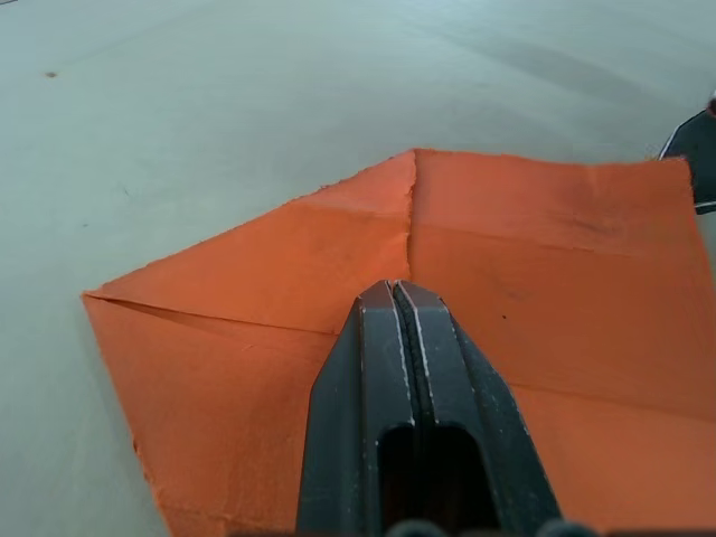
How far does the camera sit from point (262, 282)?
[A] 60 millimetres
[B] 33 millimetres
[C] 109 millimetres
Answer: C
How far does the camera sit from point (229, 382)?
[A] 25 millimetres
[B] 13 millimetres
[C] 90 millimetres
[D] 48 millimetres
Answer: C
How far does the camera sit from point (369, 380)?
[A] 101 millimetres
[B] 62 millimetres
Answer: B
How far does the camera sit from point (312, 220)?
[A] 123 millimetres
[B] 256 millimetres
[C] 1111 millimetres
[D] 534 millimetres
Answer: A
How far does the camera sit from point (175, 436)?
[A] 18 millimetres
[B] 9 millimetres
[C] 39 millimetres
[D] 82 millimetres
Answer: D
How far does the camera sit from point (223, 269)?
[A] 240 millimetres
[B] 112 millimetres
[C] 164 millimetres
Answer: B
